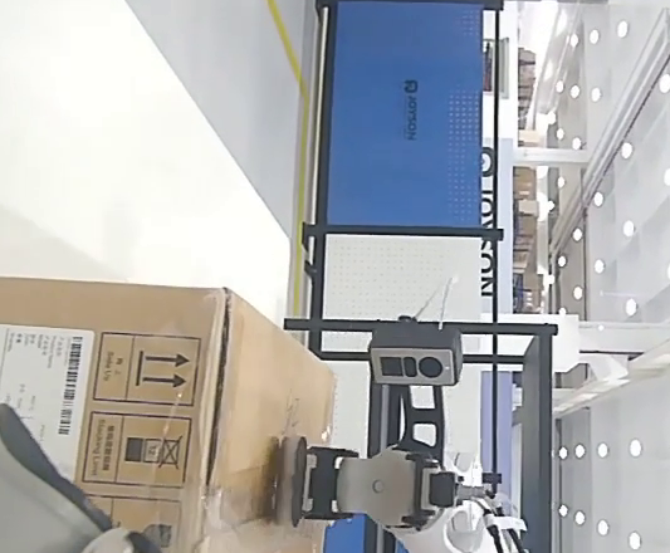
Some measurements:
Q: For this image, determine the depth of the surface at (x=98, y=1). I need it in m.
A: 0.518
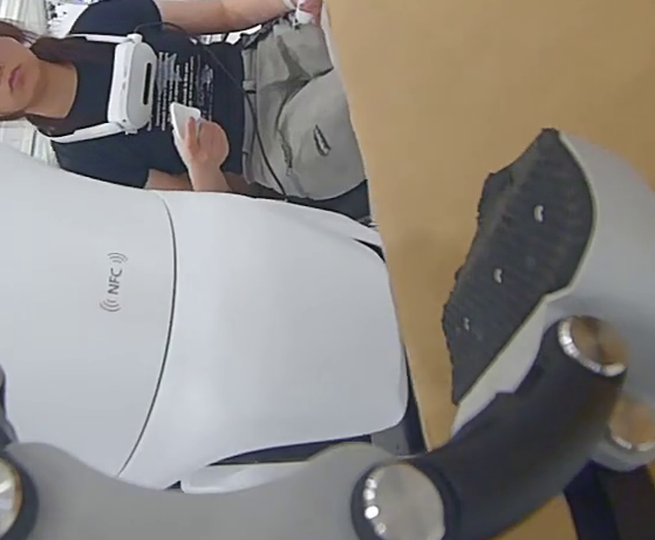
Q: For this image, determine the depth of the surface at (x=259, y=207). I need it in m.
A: 0.438
